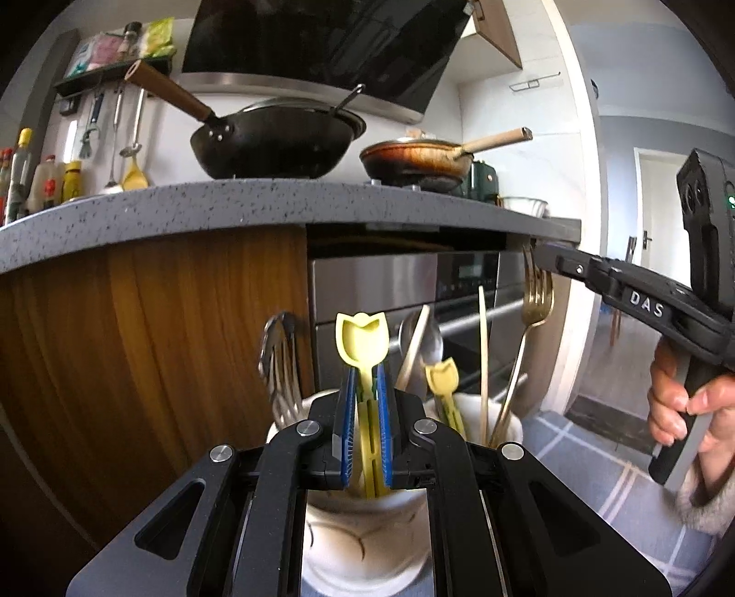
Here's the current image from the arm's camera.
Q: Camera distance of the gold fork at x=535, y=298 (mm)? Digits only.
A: 184
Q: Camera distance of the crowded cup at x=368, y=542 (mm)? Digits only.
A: 90
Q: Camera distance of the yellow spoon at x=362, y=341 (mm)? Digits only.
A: 136
